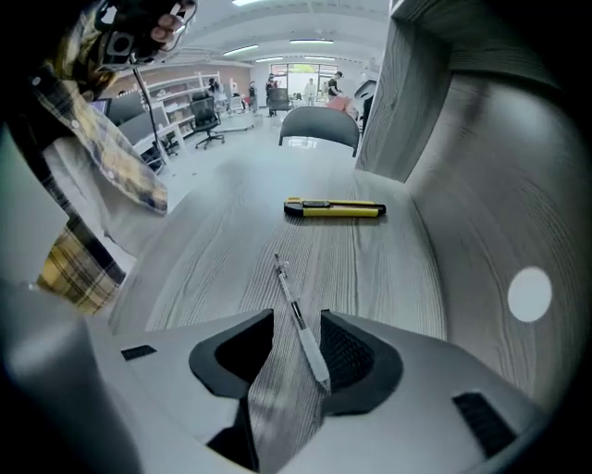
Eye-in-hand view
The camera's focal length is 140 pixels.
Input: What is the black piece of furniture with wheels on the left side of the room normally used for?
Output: Sitting on
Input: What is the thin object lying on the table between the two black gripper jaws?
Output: It is a pen.
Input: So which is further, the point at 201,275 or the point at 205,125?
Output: I think the point at 205,125.
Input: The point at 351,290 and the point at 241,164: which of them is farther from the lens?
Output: The more distant is the point at 241,164.
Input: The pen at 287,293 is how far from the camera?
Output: The depth is 5.7 inches.
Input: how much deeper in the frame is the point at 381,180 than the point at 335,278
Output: 5.4 inches, approximately.
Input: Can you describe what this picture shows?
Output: A gripper reaches over a wood-grain table holding a pen and a yellow and black utility knife, with a person in a plaid shirt on the left and a bright room with chairs and people behind.
